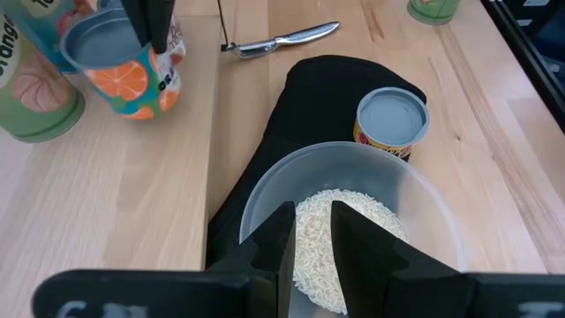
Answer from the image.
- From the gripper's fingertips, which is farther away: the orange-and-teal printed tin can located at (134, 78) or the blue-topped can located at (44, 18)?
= blue-topped can
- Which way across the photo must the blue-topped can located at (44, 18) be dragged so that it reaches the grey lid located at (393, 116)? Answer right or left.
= right
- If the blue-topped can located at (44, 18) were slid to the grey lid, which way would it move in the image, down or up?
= down
